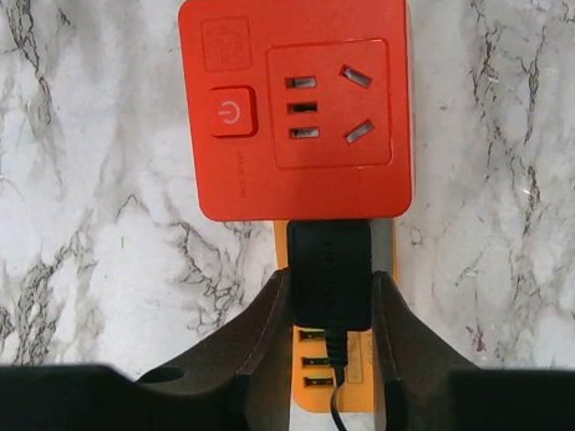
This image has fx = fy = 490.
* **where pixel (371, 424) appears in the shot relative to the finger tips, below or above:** below
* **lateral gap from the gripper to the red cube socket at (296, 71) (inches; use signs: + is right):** -0.3
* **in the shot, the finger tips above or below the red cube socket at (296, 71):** below
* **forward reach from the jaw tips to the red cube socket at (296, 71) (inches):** 1.0
